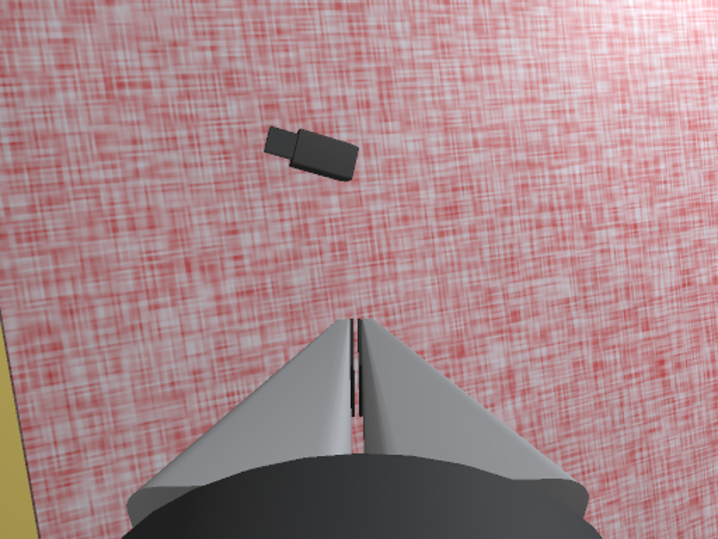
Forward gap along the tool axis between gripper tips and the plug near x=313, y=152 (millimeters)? 208 millimetres
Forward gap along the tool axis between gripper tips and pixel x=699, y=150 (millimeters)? 305 millimetres
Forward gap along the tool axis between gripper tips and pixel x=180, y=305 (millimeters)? 158 millimetres
